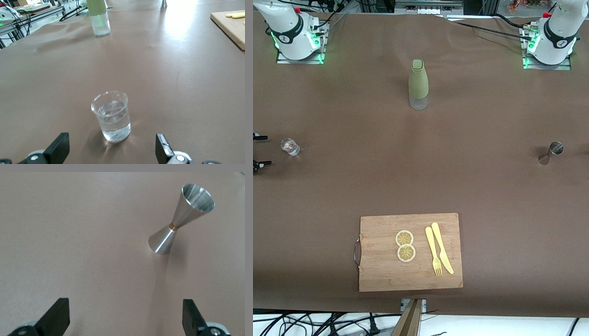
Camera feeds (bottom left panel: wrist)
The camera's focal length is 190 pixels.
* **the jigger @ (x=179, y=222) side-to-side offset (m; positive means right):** 0.068
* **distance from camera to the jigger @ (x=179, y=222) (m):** 0.273
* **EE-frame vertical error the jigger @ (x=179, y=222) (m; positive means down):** -0.062
